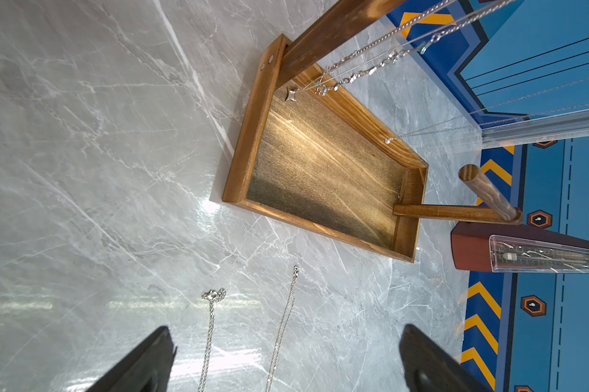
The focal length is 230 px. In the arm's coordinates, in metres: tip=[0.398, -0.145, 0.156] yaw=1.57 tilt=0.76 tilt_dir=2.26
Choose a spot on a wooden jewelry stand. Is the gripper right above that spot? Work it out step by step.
Wooden jewelry stand: pixel (317, 172)
Spot straight below the gripper: (194, 265)
Offset right in the image ≈ 0.141 m
Offset up in the image ≈ 0.086 m
Image right, in the arm's axes = (cos(yaw), sin(yaw)) = (cos(1.57), sin(1.57)) = (0.001, 1.000)
Image up, in the arm's axes = (-sin(yaw), cos(yaw)) = (-1.000, 0.001)
Move = offset right × image right + offset up × image up = 0.141 × (0.001, 1.000) + 0.086 × (-1.000, 0.001) = (-0.086, 0.141) m
Target = tip + move = (0.398, -0.145) + (-0.086, 0.141) = (0.312, -0.004) m
Distance to move = √((-0.086)² + 0.141²) = 0.165 m
Lined up (within 0.02 m)? 0.165 ≥ 0.02, so no
